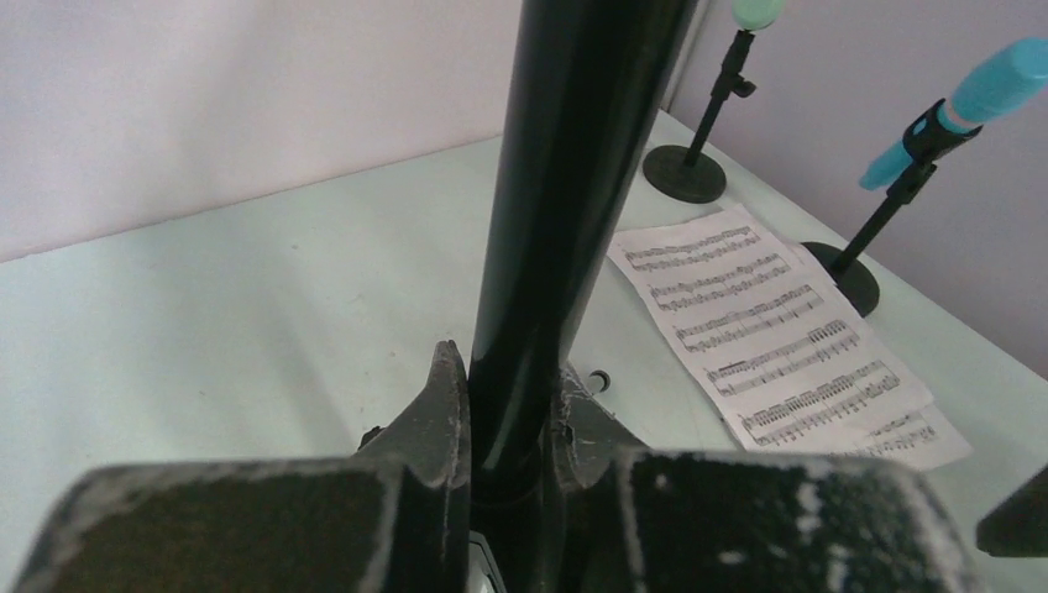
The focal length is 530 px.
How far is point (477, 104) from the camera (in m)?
0.660
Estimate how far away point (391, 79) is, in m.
0.566
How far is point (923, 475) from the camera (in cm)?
45.3
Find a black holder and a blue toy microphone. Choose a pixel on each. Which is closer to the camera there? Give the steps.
Black holder: pixel (929, 141), depth: about 47.8 cm
Blue toy microphone: pixel (1006, 79), depth: about 39.6 cm
Comparison: 39.6 < 47.8
Closer: blue toy microphone
